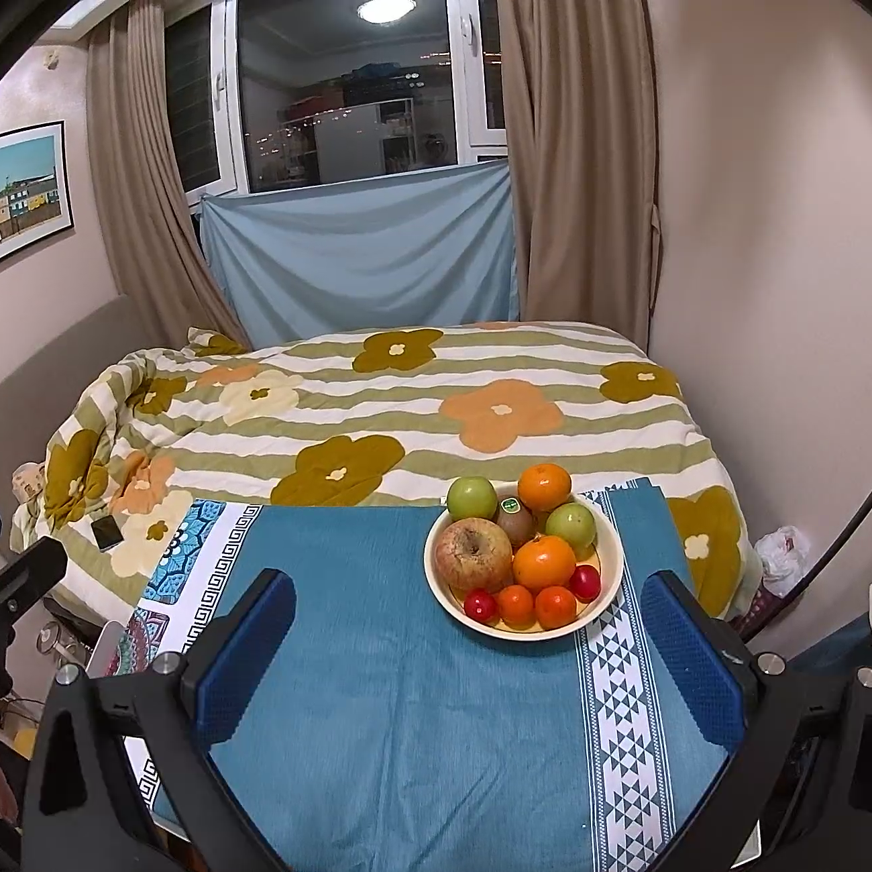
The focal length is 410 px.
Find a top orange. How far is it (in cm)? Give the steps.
Location: (544, 486)
Opposite edges: (521, 500), (567, 473)
Span in pixels = √((567 - 521)² + (500 - 473)²) = 53 px
Actual span ≈ 5.7 cm
Distance from the camera = focal length × actual span / span in pixels = 410 × 5.7 / 53 = 44.1 cm
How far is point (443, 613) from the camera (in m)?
0.387
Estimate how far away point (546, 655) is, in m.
0.344
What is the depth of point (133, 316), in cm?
125.9
